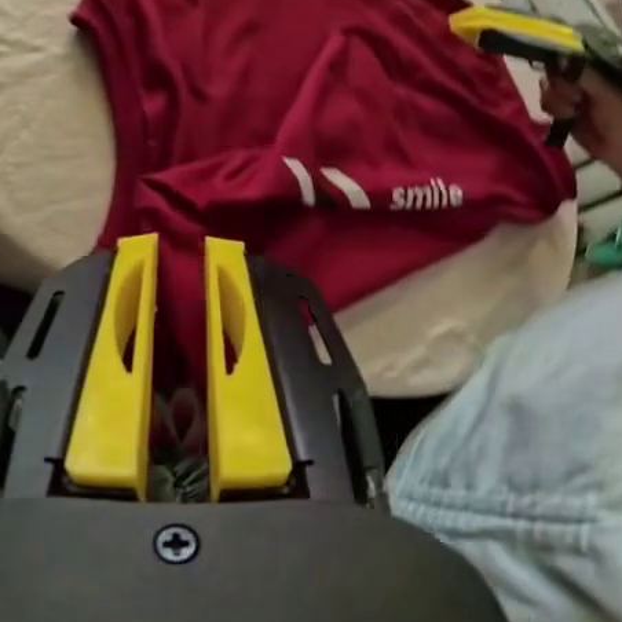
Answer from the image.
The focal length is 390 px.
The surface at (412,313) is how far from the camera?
Maybe 305 millimetres.
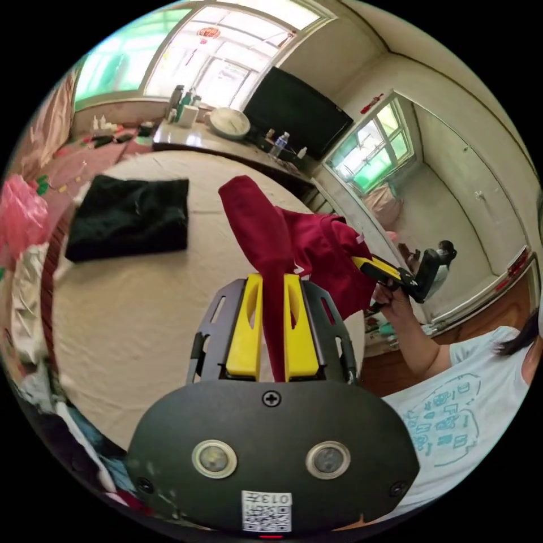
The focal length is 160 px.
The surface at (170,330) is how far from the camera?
Maybe 278 millimetres.
